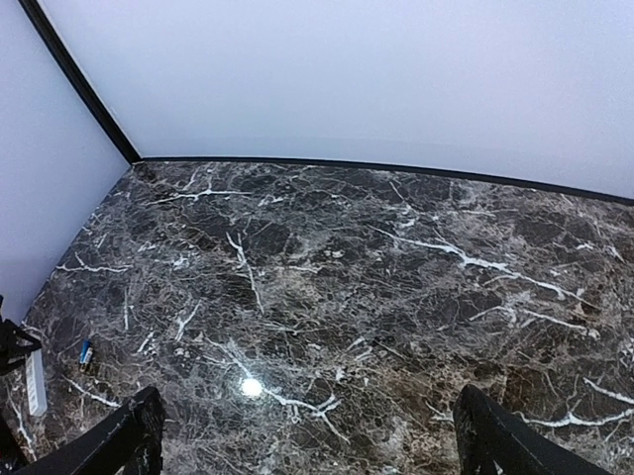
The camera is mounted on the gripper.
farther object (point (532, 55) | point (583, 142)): Point (583, 142).
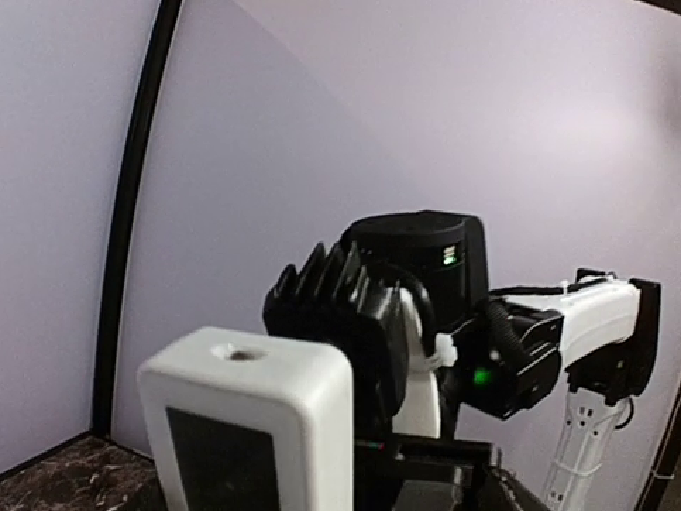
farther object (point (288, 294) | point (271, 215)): Point (271, 215).
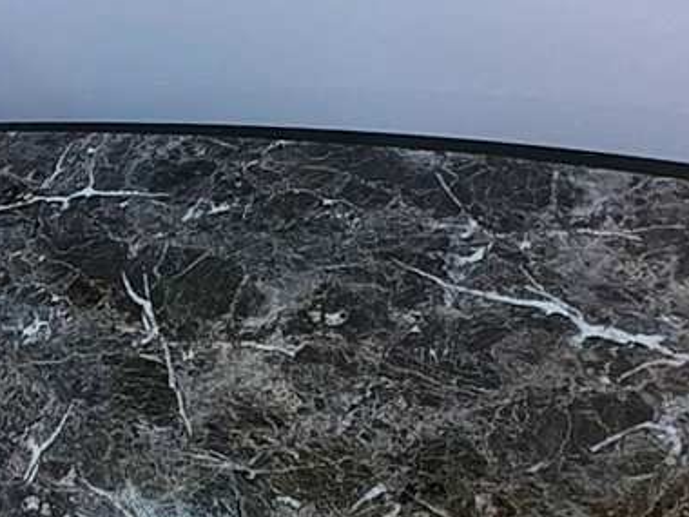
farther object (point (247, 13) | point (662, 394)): Point (247, 13).
